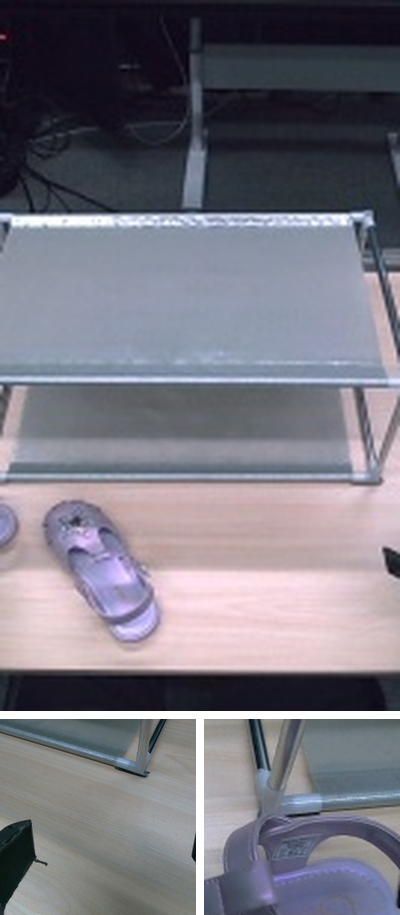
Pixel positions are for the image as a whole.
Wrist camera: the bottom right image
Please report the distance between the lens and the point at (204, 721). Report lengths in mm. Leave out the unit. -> 246
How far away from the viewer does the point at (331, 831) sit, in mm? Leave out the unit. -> 167
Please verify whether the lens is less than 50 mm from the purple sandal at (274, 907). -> Nope.
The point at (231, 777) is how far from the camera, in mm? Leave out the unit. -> 226
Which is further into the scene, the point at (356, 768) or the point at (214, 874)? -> point at (356, 768)
